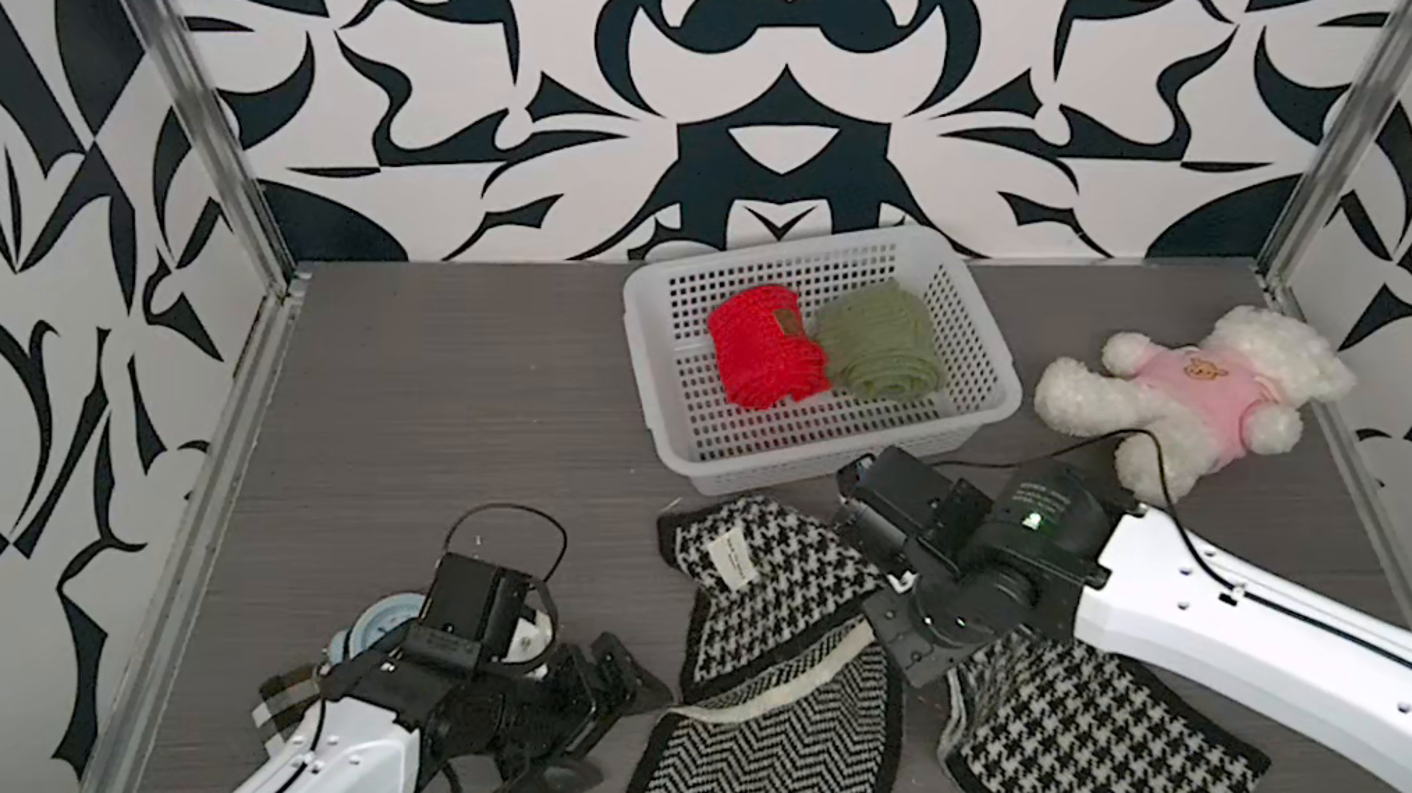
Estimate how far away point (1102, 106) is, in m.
1.120
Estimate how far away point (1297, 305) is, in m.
1.250
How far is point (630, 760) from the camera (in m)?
0.874
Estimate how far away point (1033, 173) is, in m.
1.170
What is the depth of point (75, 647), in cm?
90.4
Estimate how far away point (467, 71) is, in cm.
106.1
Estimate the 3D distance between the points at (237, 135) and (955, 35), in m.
0.754
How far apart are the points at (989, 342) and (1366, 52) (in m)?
0.482
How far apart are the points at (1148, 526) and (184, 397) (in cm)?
86.1
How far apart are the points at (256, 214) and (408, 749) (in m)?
0.785
